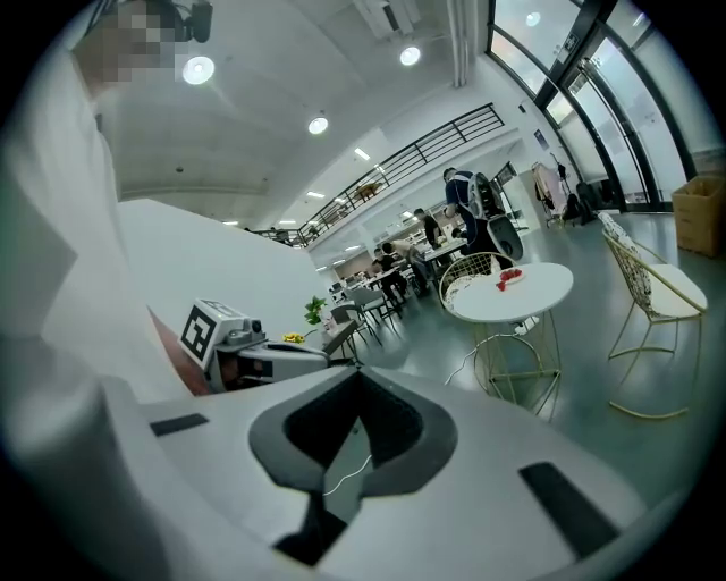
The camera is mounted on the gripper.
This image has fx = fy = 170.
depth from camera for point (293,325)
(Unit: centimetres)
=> That's 282.6cm.
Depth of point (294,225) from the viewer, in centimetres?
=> Approximately 657.0cm.
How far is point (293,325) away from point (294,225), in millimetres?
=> Estimated: 5205mm.
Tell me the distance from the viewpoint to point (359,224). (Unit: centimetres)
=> Estimated at 519.3cm.
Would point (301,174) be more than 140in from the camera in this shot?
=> Yes
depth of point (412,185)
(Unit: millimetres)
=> Estimated at 4213mm.
